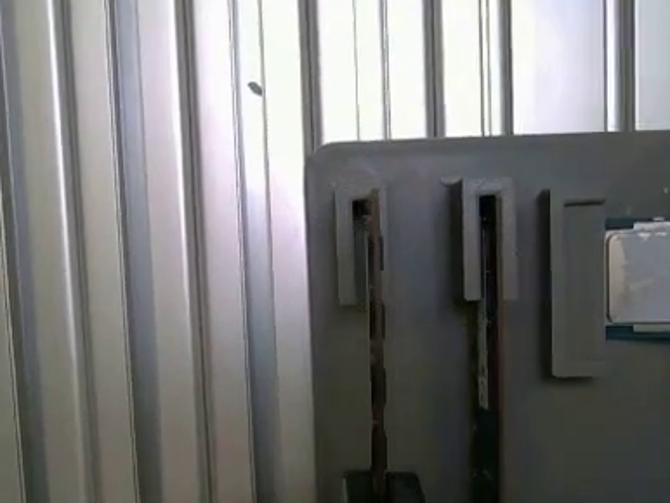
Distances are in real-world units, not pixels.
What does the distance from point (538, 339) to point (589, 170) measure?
0.179ft

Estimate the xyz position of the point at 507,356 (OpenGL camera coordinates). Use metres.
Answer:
(0.054, -0.033, -0.215)

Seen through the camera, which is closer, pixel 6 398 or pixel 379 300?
pixel 379 300

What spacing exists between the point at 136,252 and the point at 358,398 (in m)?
0.087

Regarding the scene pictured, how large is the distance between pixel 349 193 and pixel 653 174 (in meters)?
0.095

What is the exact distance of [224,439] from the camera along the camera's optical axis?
22.4cm

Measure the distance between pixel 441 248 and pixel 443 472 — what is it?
72 millimetres

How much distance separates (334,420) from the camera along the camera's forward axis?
0.713 ft

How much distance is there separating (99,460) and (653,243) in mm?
191

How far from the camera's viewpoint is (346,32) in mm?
224

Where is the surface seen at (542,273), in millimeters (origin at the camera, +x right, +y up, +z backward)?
(65, -7, -214)

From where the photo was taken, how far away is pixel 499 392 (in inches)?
8.37

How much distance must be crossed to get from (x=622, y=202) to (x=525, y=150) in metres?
0.034

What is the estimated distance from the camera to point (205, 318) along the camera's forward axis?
22.5cm

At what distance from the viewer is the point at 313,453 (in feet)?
0.733

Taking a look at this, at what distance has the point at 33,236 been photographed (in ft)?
0.738

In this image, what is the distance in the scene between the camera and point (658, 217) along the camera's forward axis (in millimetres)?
213

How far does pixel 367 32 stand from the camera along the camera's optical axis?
0.735 ft

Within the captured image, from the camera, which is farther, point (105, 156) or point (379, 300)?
point (105, 156)

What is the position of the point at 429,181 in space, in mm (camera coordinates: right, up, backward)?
(29, 21, -215)
